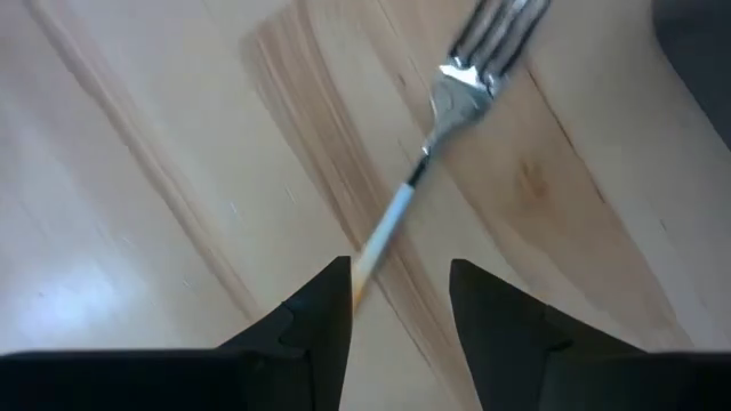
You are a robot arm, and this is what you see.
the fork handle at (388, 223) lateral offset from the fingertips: left 0.003 metres
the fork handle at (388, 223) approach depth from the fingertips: 0.031 metres
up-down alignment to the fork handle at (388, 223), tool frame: up 0.004 metres
